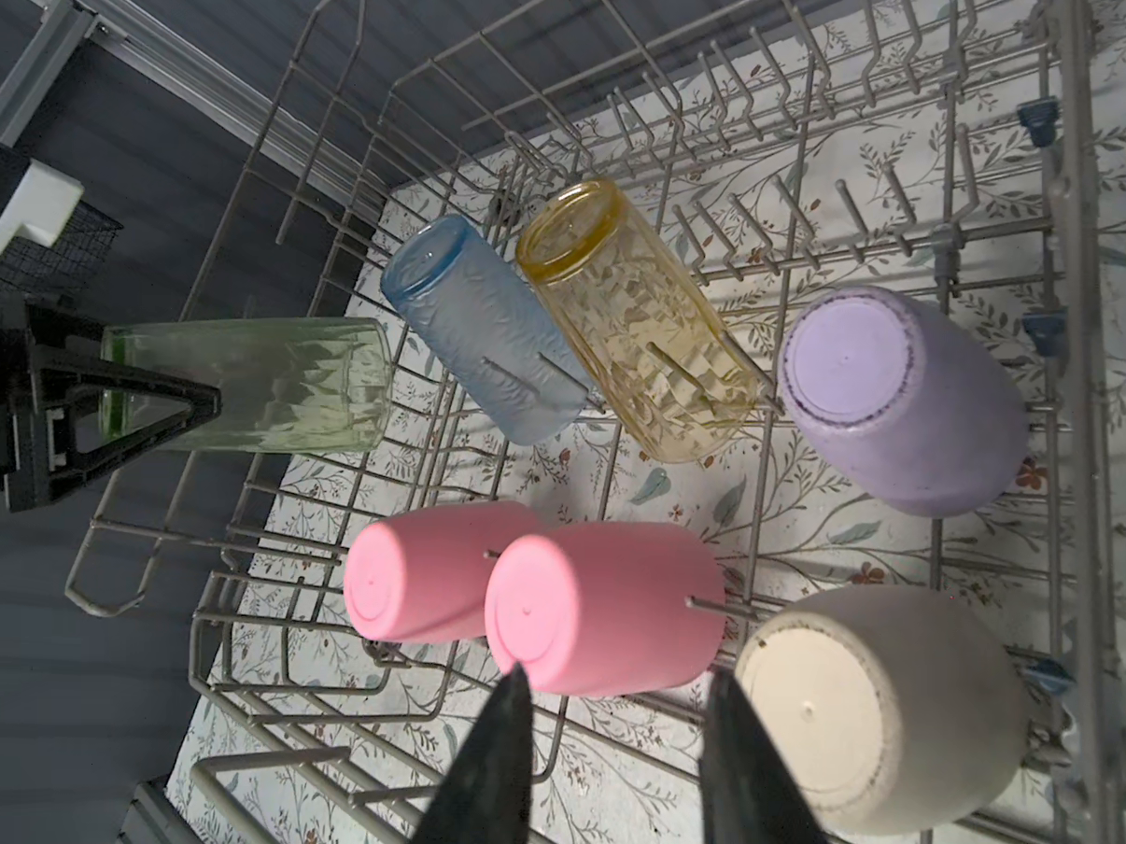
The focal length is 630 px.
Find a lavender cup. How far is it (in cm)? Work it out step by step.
Location: (901, 397)
Edge pixels: (845, 475), (963, 330)
Size in the image = √((963 - 845)² + (475 - 330)²) = 187 px
Real size ≈ 6.2 cm
Depth = focal length × real size / size in the image = 630 × 6.2 / 187 = 20.9 cm
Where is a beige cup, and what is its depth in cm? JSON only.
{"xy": [882, 684], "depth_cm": 17.5}
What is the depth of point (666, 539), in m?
0.314
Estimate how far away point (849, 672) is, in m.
0.180
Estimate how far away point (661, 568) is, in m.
0.294
